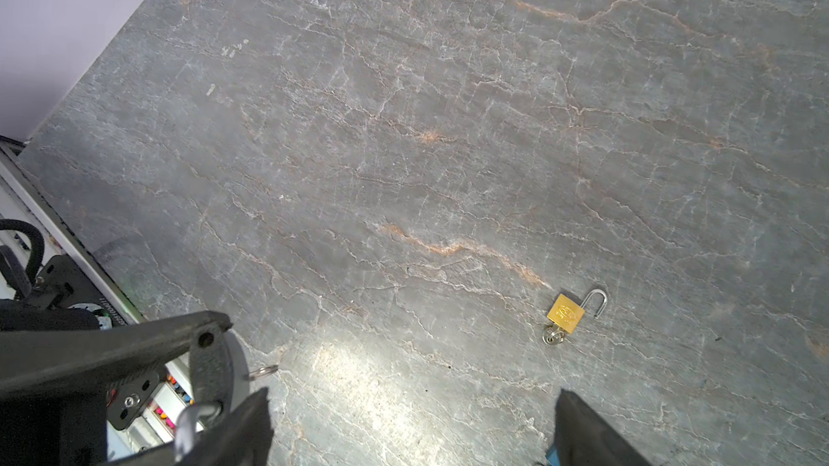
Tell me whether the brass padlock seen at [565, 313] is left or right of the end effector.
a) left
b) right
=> b) right
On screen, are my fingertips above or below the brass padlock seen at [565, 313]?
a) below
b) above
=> a) below
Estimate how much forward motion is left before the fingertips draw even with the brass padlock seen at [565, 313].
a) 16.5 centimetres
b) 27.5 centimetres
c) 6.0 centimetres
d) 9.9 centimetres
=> a) 16.5 centimetres
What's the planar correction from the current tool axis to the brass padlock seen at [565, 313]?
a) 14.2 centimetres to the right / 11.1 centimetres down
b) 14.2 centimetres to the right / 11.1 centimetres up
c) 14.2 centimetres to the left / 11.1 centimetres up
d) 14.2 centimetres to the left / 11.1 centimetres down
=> a) 14.2 centimetres to the right / 11.1 centimetres down
